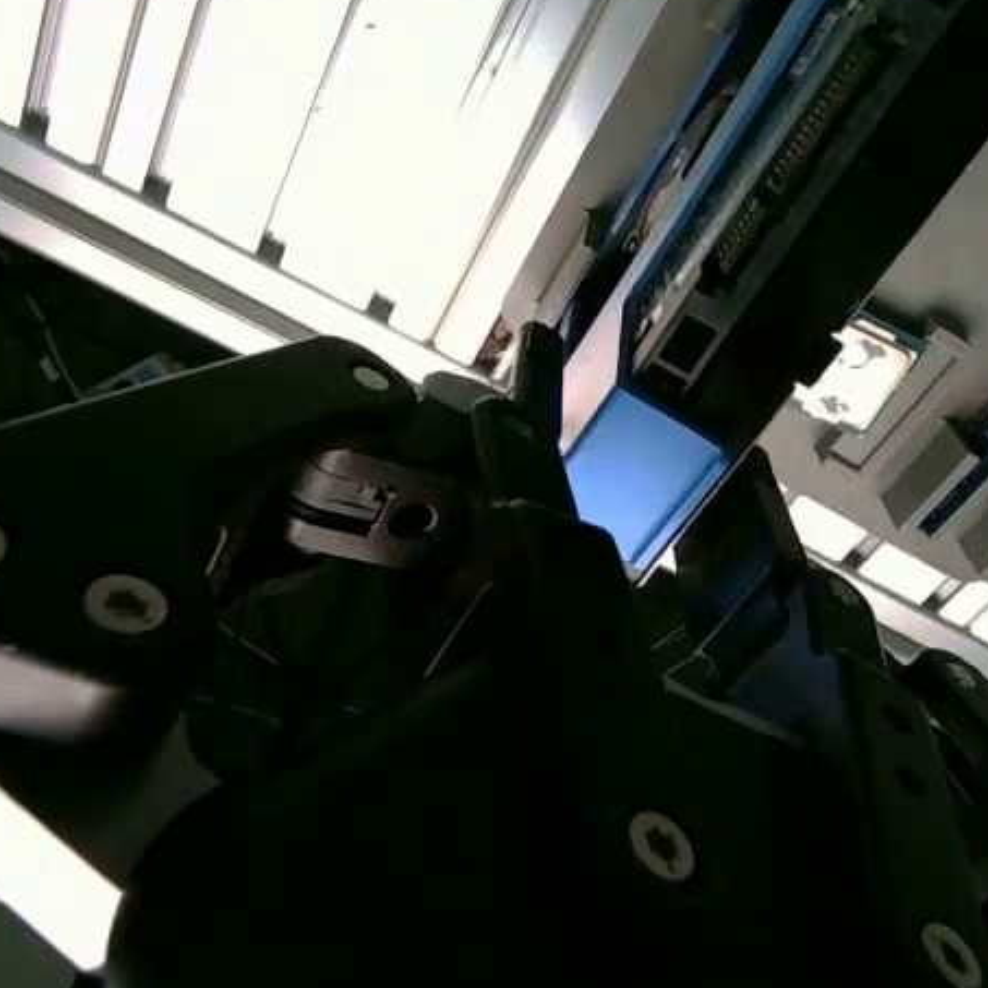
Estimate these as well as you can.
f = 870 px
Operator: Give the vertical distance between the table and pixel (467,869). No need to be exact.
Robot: 24 centimeters
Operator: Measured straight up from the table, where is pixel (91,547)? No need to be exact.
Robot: 22 centimeters
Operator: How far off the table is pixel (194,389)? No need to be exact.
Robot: 20 centimeters
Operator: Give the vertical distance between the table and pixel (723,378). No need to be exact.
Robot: 16 centimeters
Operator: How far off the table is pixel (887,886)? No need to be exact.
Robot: 23 centimeters
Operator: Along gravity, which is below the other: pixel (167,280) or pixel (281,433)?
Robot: pixel (167,280)
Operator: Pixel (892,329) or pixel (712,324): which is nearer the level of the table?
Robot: pixel (892,329)
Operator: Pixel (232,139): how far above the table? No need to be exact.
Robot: 0 centimeters
